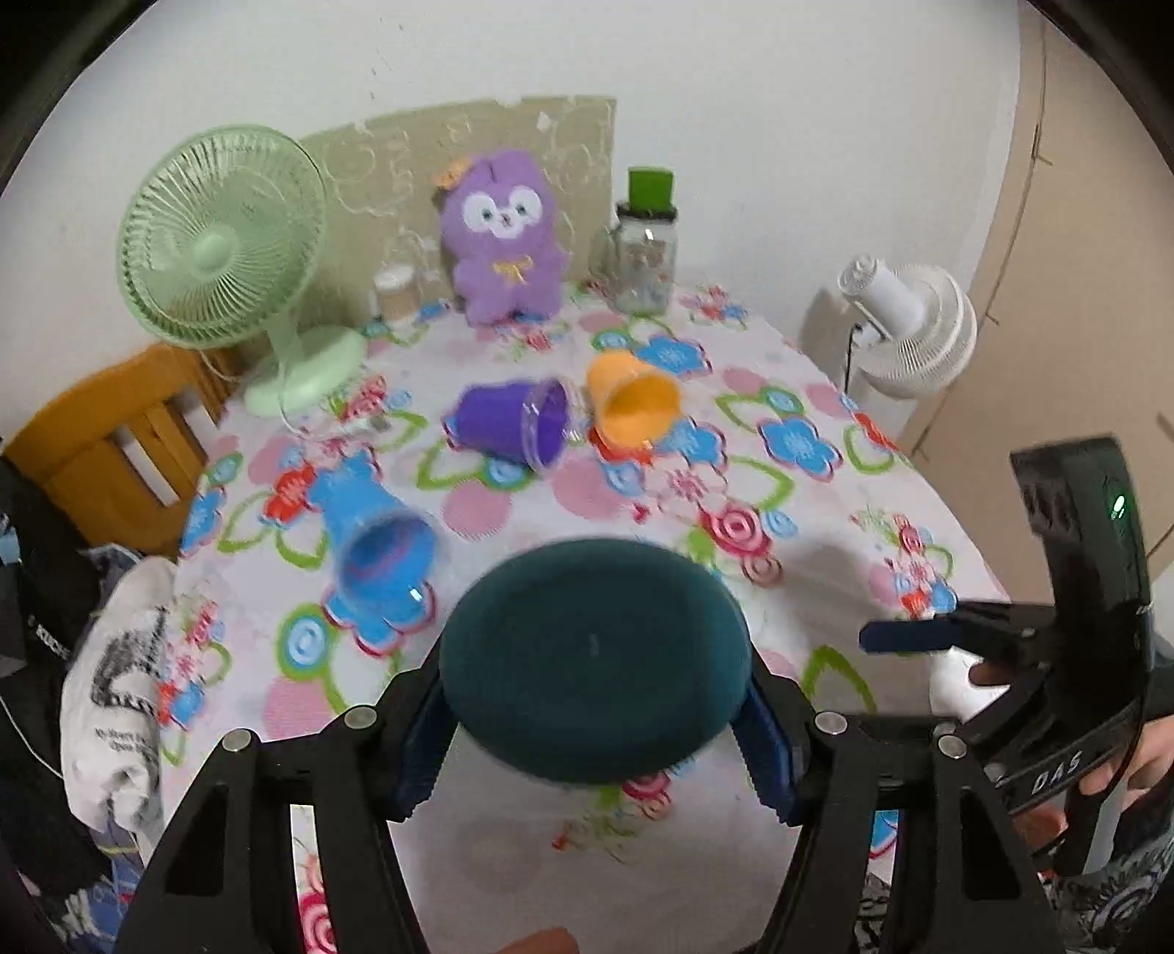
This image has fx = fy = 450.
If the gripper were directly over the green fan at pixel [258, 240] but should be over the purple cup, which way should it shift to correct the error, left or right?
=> right
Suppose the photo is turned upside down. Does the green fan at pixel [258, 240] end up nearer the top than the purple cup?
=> no
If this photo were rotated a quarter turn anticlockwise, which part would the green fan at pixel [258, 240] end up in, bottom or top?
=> bottom
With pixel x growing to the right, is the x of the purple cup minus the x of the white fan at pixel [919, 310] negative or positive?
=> negative
